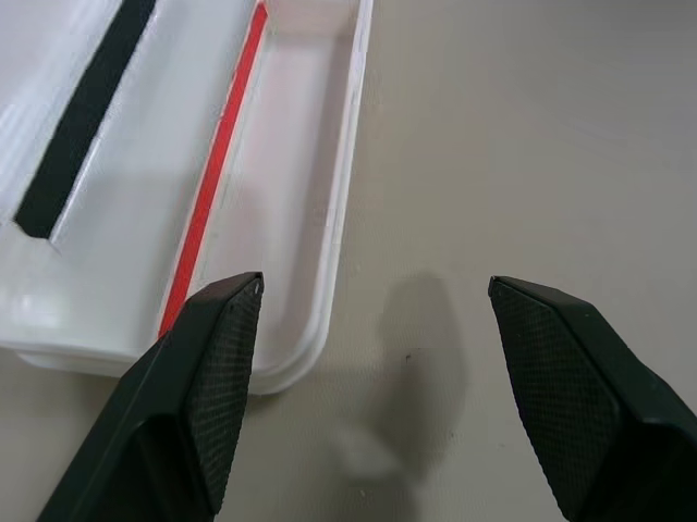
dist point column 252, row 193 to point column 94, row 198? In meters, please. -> The real-world distance between point column 252, row 193 and point column 94, row 198 is approximately 0.049 m.
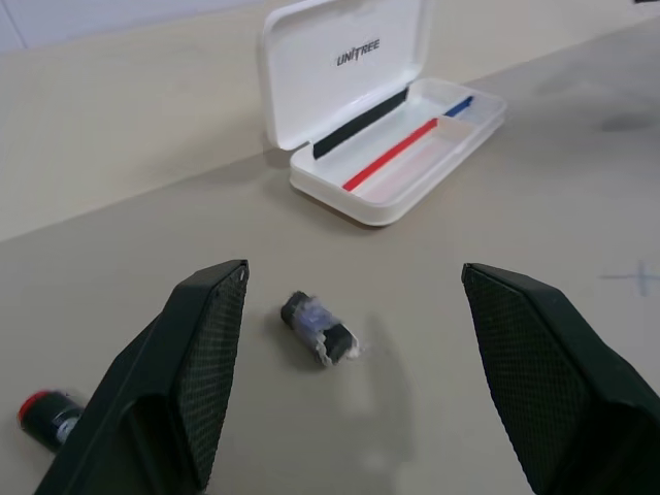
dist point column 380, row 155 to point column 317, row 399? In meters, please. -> The real-world distance between point column 380, row 155 and point column 317, row 399 is approximately 0.170 m.
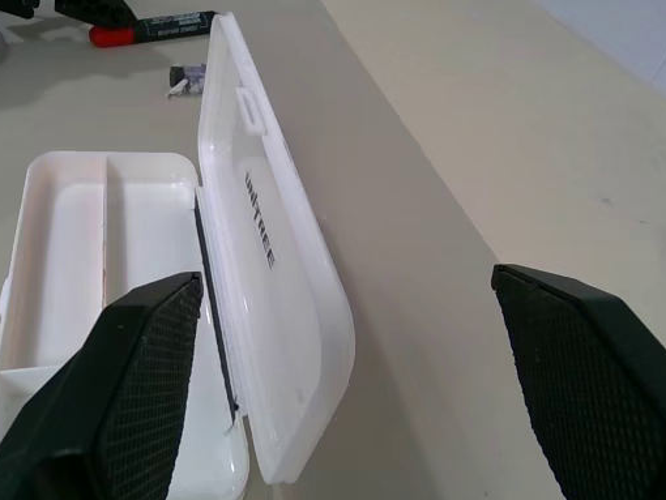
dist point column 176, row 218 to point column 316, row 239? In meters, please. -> The real-world distance between point column 176, row 218 and point column 316, row 239 is approximately 0.158 m.
